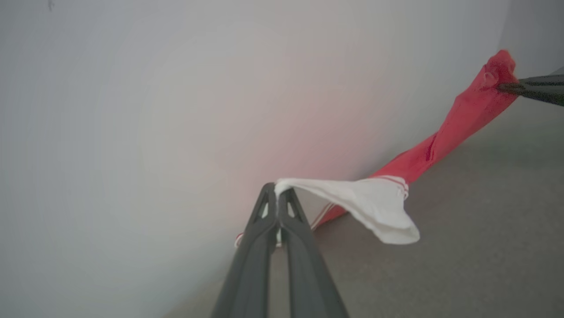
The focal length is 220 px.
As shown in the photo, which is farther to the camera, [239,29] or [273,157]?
[273,157]

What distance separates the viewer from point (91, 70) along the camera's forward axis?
0.813 ft

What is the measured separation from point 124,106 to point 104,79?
0.037 metres

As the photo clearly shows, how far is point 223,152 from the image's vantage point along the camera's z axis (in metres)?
0.314

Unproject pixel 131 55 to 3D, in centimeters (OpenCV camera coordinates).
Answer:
(-18.3, -13.7, 25.4)

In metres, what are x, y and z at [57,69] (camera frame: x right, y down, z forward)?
(-0.272, -0.119, 0.243)

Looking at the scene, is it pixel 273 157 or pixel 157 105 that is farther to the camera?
pixel 273 157

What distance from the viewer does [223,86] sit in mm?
281

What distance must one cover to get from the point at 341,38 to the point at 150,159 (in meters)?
0.329

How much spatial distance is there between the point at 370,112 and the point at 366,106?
17 millimetres

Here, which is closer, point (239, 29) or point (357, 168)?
point (239, 29)

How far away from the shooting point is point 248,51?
0.280 metres

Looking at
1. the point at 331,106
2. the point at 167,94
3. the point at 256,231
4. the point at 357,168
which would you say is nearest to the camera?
the point at 256,231

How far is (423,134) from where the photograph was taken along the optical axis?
1.498ft

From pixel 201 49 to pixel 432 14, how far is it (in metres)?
0.377

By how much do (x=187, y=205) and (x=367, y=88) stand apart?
0.349 meters

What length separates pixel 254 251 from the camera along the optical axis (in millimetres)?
68

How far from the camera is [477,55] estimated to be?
406 millimetres

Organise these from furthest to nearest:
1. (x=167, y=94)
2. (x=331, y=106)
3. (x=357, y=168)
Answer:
(x=357, y=168) → (x=331, y=106) → (x=167, y=94)

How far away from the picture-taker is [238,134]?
0.308 metres

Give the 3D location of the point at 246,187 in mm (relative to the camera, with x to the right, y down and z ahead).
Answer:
(-58, 32, 357)

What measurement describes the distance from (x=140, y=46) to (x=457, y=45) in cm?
51.3

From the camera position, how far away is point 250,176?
34.8cm
